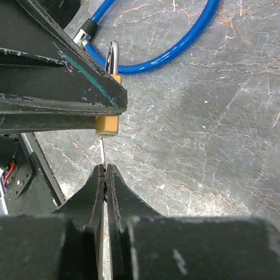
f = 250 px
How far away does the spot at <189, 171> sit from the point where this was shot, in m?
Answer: 0.253
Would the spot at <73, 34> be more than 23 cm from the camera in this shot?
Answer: Yes
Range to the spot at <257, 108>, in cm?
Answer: 23.1
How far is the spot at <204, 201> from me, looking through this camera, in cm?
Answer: 23.6
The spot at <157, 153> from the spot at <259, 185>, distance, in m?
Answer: 0.104
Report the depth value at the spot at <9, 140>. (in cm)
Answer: 45.8
